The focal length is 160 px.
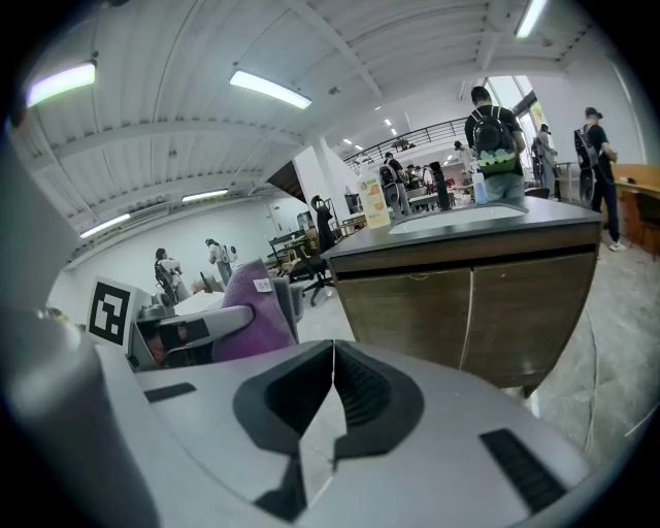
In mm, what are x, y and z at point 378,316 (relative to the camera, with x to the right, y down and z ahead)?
(146, 169, 475)

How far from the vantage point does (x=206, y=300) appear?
1340mm

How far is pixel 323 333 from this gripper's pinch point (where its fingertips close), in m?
1.292

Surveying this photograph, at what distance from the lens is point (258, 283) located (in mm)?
178

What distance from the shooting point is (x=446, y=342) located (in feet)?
1.278

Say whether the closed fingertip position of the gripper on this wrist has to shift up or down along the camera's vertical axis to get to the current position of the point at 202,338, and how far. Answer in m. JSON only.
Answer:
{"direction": "down", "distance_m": 0.024}

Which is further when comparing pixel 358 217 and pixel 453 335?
pixel 358 217

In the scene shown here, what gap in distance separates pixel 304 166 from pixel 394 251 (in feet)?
13.379

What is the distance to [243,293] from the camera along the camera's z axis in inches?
6.90

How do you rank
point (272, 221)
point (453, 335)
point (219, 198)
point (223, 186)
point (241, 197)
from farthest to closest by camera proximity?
point (272, 221) → point (241, 197) → point (219, 198) → point (223, 186) → point (453, 335)

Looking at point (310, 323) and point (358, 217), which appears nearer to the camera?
point (310, 323)

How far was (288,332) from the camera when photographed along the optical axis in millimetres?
178

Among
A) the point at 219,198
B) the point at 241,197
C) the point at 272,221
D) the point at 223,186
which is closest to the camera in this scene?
the point at 223,186

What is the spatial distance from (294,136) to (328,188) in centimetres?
140.1

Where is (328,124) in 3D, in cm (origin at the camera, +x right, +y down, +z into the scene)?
(-10.1, -279.4, 250.7)

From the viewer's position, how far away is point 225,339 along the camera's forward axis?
152 millimetres

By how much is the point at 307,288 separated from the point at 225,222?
3880mm

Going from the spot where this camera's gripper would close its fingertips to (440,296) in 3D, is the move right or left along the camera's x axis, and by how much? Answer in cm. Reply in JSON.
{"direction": "right", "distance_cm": 28.5}

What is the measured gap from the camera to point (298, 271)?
5.935 ft

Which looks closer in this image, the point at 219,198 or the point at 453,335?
the point at 453,335

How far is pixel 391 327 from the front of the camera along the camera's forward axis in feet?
1.538

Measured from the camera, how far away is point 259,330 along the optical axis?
0.170 m

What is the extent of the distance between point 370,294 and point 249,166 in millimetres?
4514

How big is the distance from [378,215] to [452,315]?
451 mm

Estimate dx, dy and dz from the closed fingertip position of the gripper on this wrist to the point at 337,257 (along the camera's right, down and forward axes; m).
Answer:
(0.020, -0.072, 0.356)

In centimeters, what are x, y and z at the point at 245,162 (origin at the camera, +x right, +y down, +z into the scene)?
(-196.5, -227.4, 286.9)

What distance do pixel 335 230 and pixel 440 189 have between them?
8.409ft
